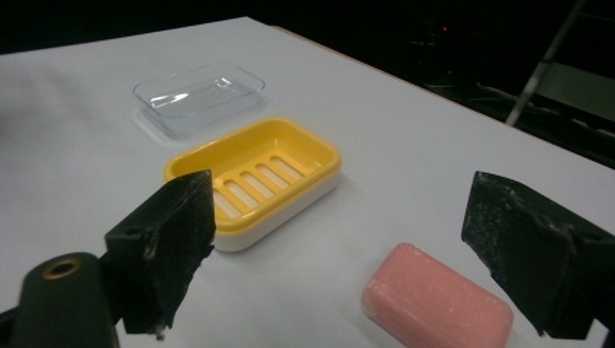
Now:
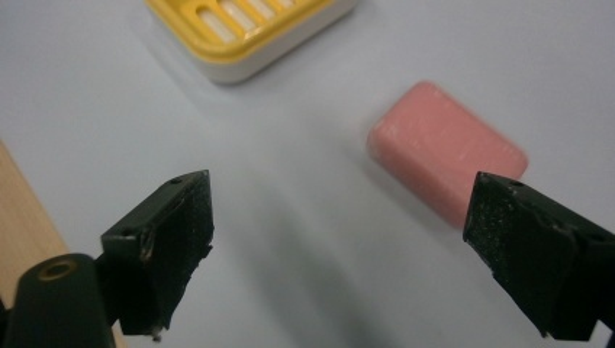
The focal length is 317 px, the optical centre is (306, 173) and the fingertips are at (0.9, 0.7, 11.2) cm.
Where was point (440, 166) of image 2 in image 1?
[434, 320]
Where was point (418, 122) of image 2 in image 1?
[405, 279]
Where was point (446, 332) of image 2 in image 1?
out of view
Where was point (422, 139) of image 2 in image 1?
[412, 295]
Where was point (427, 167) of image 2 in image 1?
[422, 322]
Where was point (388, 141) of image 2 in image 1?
[381, 298]
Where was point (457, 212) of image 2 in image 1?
out of view
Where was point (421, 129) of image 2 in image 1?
[409, 286]
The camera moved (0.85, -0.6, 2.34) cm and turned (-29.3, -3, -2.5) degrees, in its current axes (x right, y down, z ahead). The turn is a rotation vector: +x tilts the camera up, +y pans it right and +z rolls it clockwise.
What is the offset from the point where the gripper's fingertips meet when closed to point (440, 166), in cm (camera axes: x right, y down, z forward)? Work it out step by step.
Same point in image 1: (434, 320)
Lens distortion: small, but the shift is too small to rely on once the turn is undone
Depth by eye ≈ 16.4 cm
Right of the camera = (x - centre x) × depth / focal length = (440 - 306) × 16.4 / 317 = 6.9 cm
Down from the camera = (y - centre y) × depth / focal length = (166 - 173) × 16.4 / 317 = -0.4 cm
From the fingertips = (right, down, depth) - fingertips = (6.9, -0.4, 16.4) - (0.9, 0.7, 11.2) = (6.0, -1.1, 5.2) cm
Between the fingers? no
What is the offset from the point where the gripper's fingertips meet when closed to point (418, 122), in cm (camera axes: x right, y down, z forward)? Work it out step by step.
Same point in image 1: (405, 279)
Lens distortion: small
With the camera's turn undone = (405, 279) rotated by (29.3, 3, 2.5) degrees = (419, 117)
Shift in y = 117 - 122 = -5 px, too small to triangulate
Depth by eye ≈ 17.3 cm
Right of the camera = (x - centre x) × depth / focal length = (418 - 306) × 17.3 / 317 = 6.1 cm
Down from the camera = (y - centre y) × depth / focal length = (122 - 173) × 17.3 / 317 = -2.8 cm
From the fingertips = (right, down, depth) - fingertips = (6.1, -2.8, 17.3) - (0.9, 0.7, 11.2) = (5.2, -3.5, 6.1) cm
Between the fingers? no
